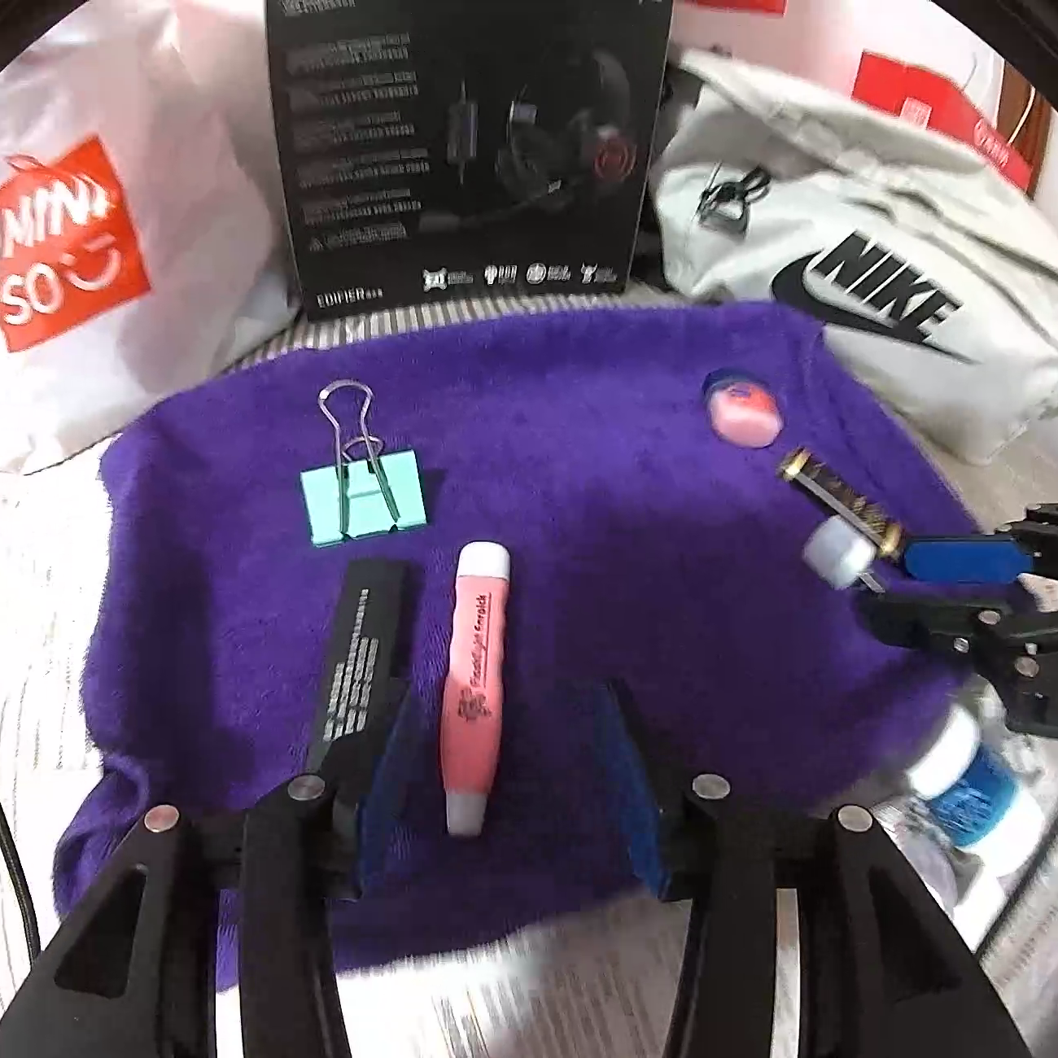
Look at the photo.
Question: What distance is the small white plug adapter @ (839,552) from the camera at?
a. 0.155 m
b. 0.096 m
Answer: a

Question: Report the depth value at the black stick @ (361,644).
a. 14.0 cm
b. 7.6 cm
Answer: a

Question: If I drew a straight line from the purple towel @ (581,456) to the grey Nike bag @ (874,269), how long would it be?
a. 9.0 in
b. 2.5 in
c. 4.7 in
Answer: a

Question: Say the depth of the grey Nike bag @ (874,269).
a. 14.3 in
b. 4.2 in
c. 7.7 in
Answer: c

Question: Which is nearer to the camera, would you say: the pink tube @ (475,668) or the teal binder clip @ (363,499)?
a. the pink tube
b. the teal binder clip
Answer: a

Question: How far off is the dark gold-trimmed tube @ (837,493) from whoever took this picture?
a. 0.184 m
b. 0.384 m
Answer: a

